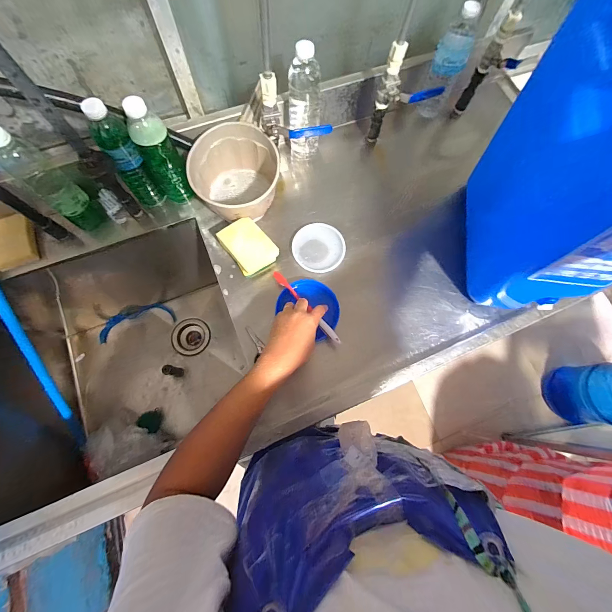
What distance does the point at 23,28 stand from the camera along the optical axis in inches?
18.31

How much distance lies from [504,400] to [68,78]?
6.398ft

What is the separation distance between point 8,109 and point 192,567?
2.600ft

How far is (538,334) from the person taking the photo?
60.02 inches

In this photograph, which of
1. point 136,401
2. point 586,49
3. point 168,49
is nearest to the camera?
point 586,49

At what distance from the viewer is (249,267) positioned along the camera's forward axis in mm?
573

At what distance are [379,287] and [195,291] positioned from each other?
606 millimetres

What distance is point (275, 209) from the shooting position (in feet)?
2.142

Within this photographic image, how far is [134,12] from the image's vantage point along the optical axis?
494mm

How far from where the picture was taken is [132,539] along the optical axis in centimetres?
29.2

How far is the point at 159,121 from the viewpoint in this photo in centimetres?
48.5

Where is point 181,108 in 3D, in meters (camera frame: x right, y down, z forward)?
(-0.283, -0.450, 0.664)

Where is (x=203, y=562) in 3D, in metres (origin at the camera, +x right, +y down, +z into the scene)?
(-0.083, 0.208, 0.236)

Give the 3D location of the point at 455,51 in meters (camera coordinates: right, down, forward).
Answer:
(0.307, -0.522, 0.600)

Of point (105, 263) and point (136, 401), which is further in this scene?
point (105, 263)

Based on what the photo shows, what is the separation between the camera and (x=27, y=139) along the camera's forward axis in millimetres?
603

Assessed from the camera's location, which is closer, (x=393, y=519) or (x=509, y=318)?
(x=393, y=519)

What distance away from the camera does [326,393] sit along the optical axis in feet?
1.802

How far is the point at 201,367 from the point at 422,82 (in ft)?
3.104

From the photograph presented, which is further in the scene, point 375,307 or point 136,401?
point 136,401

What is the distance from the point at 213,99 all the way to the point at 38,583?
1365 millimetres

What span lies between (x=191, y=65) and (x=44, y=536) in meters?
0.867

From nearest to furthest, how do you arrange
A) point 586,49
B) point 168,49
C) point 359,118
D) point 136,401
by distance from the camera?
point 586,49 < point 168,49 < point 359,118 < point 136,401
